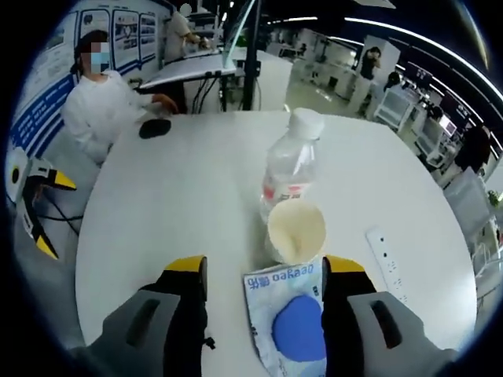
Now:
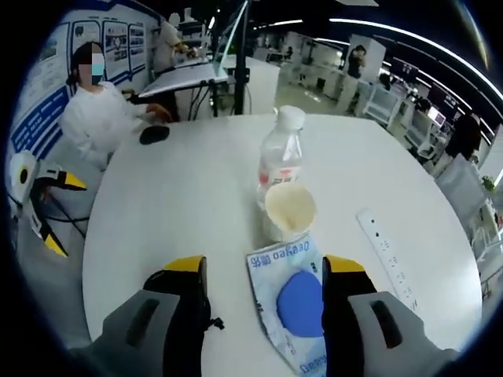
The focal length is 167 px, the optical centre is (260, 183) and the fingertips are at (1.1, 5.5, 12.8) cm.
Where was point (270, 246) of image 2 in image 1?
[271, 267]
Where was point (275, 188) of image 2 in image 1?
[282, 205]
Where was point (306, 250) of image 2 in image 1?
[310, 273]
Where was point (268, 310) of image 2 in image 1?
[262, 334]
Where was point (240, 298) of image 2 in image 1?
[235, 319]
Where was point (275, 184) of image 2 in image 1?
[282, 200]
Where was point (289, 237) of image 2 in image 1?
[293, 261]
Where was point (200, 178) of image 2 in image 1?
[200, 180]
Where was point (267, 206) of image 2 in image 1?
[270, 224]
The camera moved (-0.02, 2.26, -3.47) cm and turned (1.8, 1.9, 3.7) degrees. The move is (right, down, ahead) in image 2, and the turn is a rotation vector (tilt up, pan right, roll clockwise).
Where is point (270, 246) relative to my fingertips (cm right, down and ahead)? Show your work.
Same point in image 1: (271, 267)
Lens distortion: too large to triangulate
Depth ≈ 22.6 cm
Right of the camera ≈ 1.4 cm
Down from the camera ≈ 9.1 cm
From the fingertips = (right, down, depth) - fingertips = (1.4, 9.1, 22.6) - (1.1, 5.5, 12.8) = (0.3, 3.6, 9.8) cm
Between the fingers? no
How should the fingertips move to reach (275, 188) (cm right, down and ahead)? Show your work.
Same point in image 1: (282, 205)
Lens distortion: small
Corrected for the turn = (282, 205) rotated by (-1.8, -1.9, -3.7) degrees = (278, 209)
Disparity in y = 209 - 188 = 21 px
Pixels from centre = 209 - 183 = 26 px
Depth = (focal length × move down - pixels from centre × move ahead) / disparity = (167 × 2.26 - 26 × (-3.47)) / 21 = (377.42 - (-90.22)) / 21 = 467.64 / 21 = 22.3 cm
Right of the camera = (x - centre x) × depth / focal length = (275 - 260) × 22.3 / 167 = 2.0 cm
Down from the camera = (y - centre y) × depth / focal length = (188 - 183) × 22.3 / 167 = 0.7 cm
From the fingertips = (right, down, depth) - fingertips = (2.0, 0.7, 22.3) - (1.1, 5.5, 12.8) = (0.9, -4.8, 9.5) cm
Between the fingers? no
